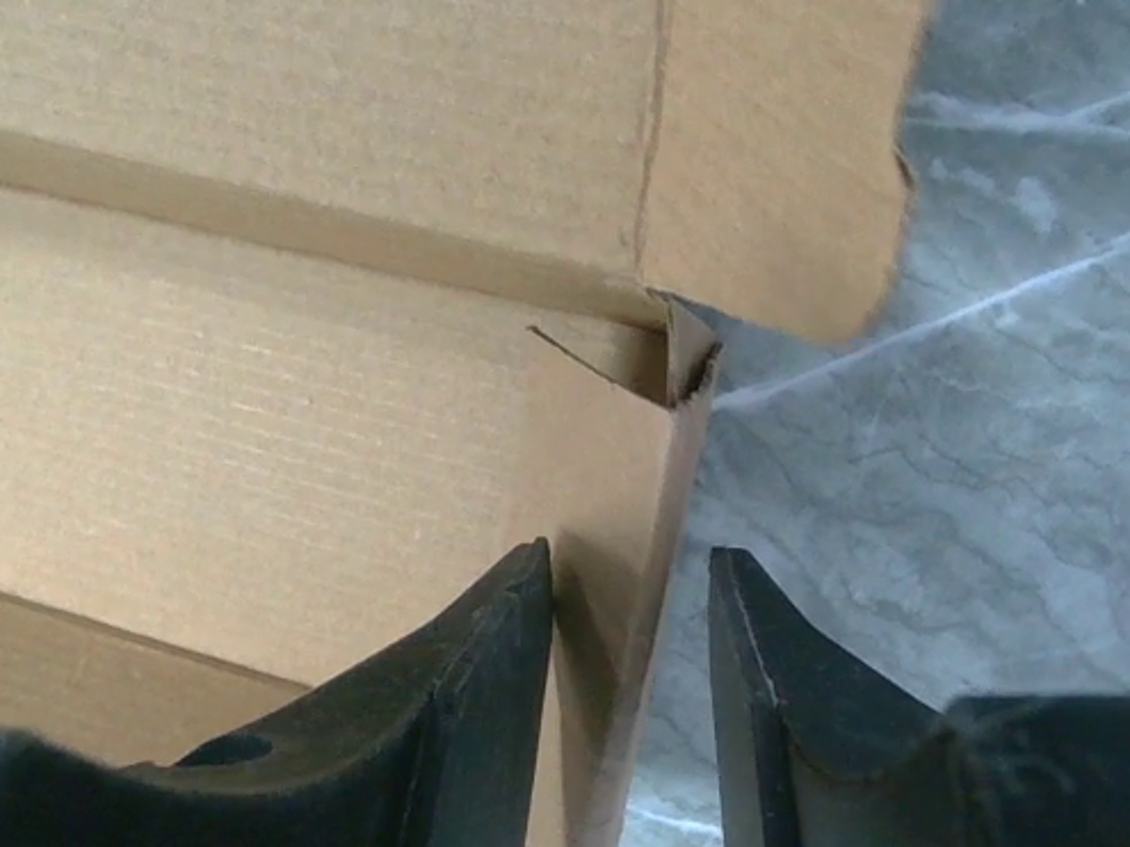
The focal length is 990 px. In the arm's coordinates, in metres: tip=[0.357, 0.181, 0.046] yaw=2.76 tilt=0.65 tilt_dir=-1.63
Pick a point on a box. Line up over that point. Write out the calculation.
Box: pixel (170, 357)
Spot straight below the gripper: (630, 567)
Gap right in the image ~ -0.103 m
Gap up in the image ~ 0.022 m
Image right, in the arm's axes = (cos(yaw), sin(yaw)) = (cos(2.76), sin(2.76)) = (-0.928, 0.372)
Image up, in the arm's axes = (-sin(yaw), cos(yaw)) = (-0.372, -0.928)
Move = gap right * image right + gap up * image up = -0.103 * (-0.928, 0.372) + 0.022 * (-0.372, -0.928) = (0.087, -0.059) m
Goal = tip + move = (0.357, 0.181) + (0.087, -0.059) = (0.444, 0.122) m
Length of the move = sqrt(0.087**2 + (-0.059)**2) = 0.105 m
Lined up already (within 0.02 m)? 0.105 >= 0.02, so no
